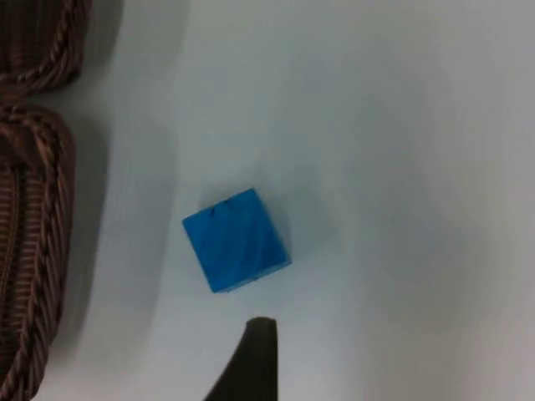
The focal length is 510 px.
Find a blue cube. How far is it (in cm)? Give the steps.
Position in the image: (238, 246)
Endpoints: (219, 203), (253, 280)
Size in the image = √((253 − 219)² + (280 − 203)²) = 84 px
Physical size ≈ 5.1 cm
Distance = focal length × physical size ÷ size in the image = 510 × 5.1 ÷ 84 = 31.0 cm
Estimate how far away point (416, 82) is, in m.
0.360
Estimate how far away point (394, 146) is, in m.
0.353
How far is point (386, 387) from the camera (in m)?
0.325
